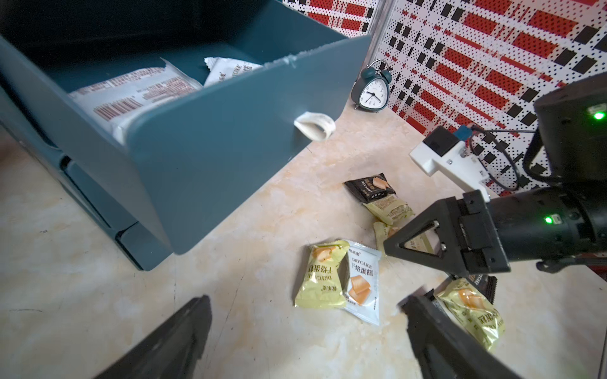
What is the full left/right, up/down, forward/back move of the jaws toward the drawer at 207,146? Round it. Say it as you would aloud.
Answer:
left four centimetres, then up seven centimetres, then forward one centimetre
Of the small pale yellow packet at 321,294 and the white packet at 361,294, which do my fingertips lie closer to?
Answer:
the small pale yellow packet
I'd like the distance from the camera to the black packet at 367,192. Round it. Say it as you would aloud.
Answer:
thirty-five centimetres
Align with the black packet at 367,192: left or right?
Answer:
right
